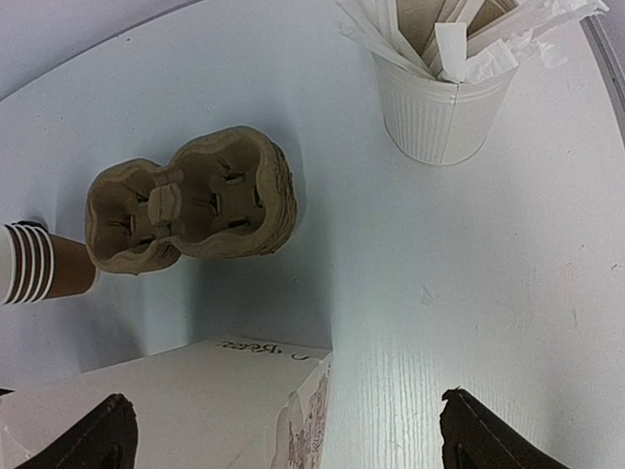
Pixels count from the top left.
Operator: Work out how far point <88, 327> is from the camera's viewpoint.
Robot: Depth: 41.9 cm.
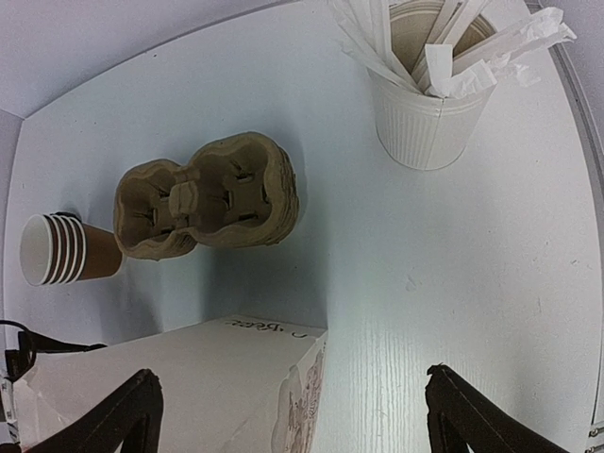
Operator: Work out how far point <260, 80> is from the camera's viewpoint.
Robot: Depth: 40.7 cm.
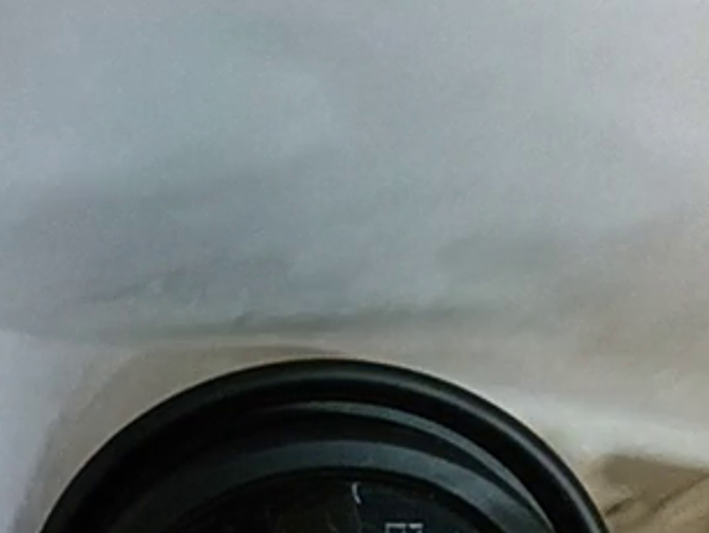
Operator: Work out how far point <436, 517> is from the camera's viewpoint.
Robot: Depth: 9.2 cm.
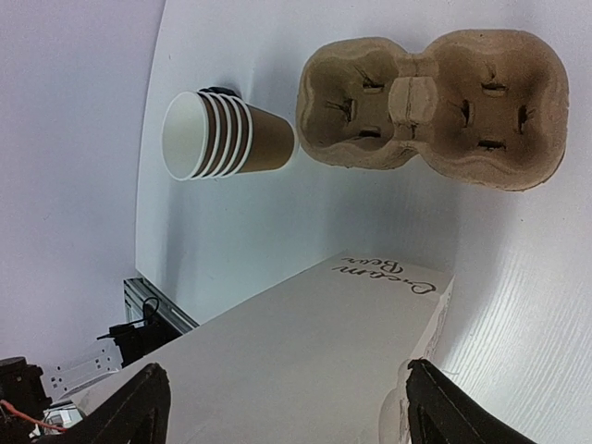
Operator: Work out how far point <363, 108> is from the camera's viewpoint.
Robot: Depth: 26.9 cm.
